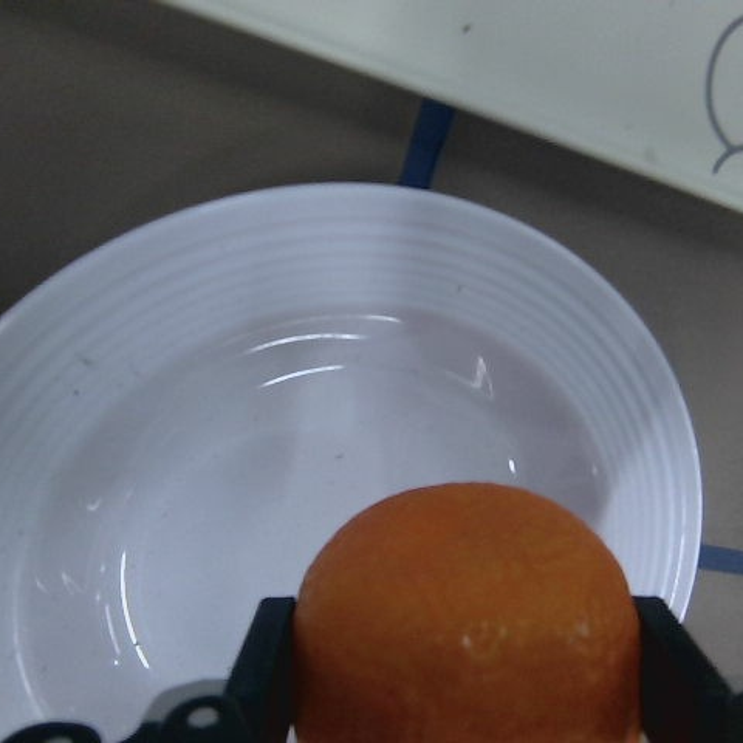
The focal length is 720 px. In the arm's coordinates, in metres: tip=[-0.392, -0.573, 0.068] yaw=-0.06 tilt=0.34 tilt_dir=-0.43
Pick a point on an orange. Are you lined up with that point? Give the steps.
Orange: pixel (466, 612)
Spot straight below the gripper: (369, 507)
Error right in the picture ≈ -0.008 m, after correcting for the viewing angle (in raw pixels, the point is right of the landing spot)
Error up in the picture ≈ 0.023 m, after correcting for the viewing angle (in raw pixels, the point is below the landing spot)
Picture right, in the arm's axes = (cos(yaw), sin(yaw)) = (cos(-0.06), sin(-0.06)) = (0.998, -0.060)
Picture up, in the arm's axes = (-sin(yaw), cos(yaw)) = (0.060, 0.998)
Move = error right × picture right + error up × picture up = -0.008 × (0.998, -0.060) + 0.023 × (0.060, 0.998) = (-0.007, 0.023) m
Goal = tip + move = (-0.392, -0.573) + (-0.007, 0.023) = (-0.399, -0.550) m
Distance to move = √((-0.007)² + 0.023²) = 0.024 m
Lined up (within 0.02 m)? 0.024 ≥ 0.02, so no
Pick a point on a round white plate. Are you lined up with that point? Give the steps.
Round white plate: pixel (133, 465)
Spot straight below the gripper: (369, 507)
Error right in the picture ≈ -0.066 m
Error up in the picture ≈ 0.030 m
Picture right, in the arm's axes = (cos(yaw), sin(yaw)) = (cos(-0.06), sin(-0.06)) = (0.998, -0.060)
Picture up, in the arm's axes = (-sin(yaw), cos(yaw)) = (0.060, 0.998)
Move = error right × picture right + error up × picture up = -0.066 × (0.998, -0.060) + 0.030 × (0.060, 0.998) = (-0.064, 0.034) m
Goal = tip + move = (-0.392, -0.573) + (-0.064, 0.034) = (-0.456, -0.539) m
Distance to move = √((-0.064)² + 0.034²) = 0.072 m
Lined up (within 0.02 m)? 0.072 ≥ 0.02, so no
